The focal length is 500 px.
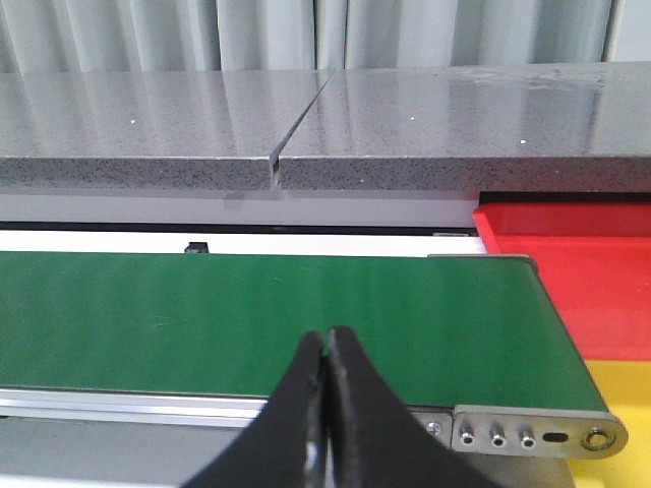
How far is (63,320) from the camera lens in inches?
12.94

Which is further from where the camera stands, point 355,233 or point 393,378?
point 355,233

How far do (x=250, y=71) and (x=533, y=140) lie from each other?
70.0 cm

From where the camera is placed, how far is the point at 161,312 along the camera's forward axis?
333 mm

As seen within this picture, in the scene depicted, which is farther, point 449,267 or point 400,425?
point 449,267

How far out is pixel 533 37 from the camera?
3.446ft

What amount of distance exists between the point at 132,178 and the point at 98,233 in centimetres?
9.3

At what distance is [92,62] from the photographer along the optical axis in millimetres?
1166

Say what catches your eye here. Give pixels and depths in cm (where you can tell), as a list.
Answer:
- red tray [570, 275]: 47.8 cm
- yellow tray [620, 407]

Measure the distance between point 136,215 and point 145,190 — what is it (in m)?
0.04

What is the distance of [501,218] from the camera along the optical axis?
541 mm

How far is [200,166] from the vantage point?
548 millimetres

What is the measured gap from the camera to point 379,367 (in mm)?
278

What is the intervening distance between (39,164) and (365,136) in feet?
1.23

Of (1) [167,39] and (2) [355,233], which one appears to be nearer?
(2) [355,233]

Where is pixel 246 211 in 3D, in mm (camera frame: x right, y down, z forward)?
(-89, -24, 589)

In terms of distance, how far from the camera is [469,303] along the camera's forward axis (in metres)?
0.33

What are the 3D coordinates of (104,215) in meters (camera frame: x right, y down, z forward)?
(-0.264, -0.021, 0.610)
